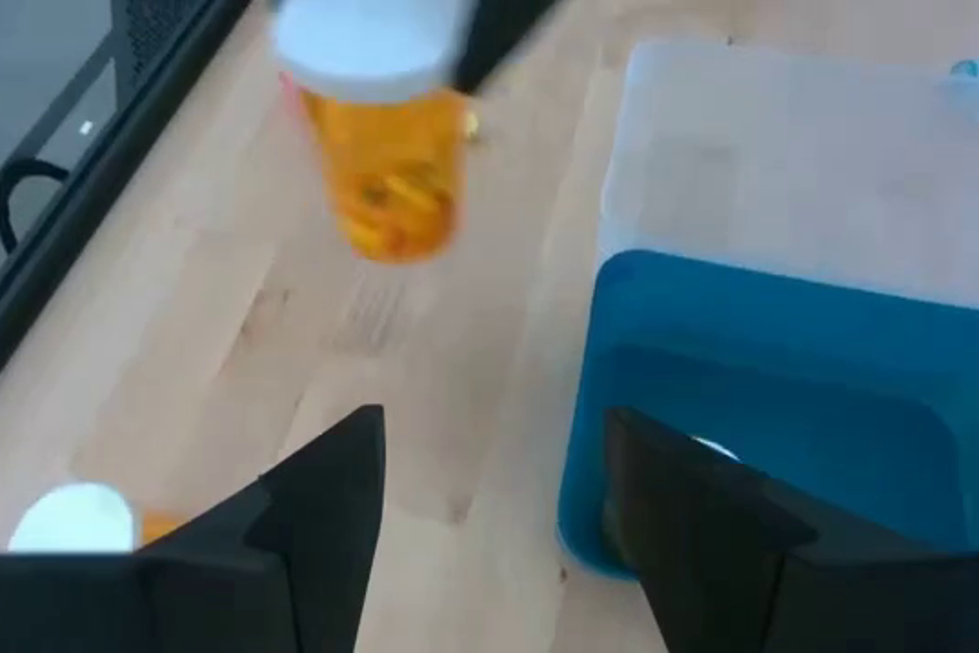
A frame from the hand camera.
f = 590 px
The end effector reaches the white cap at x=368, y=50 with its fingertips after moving twenty-five millimetres to the left, sixty-eight millimetres up and thirty-two millimetres forward.
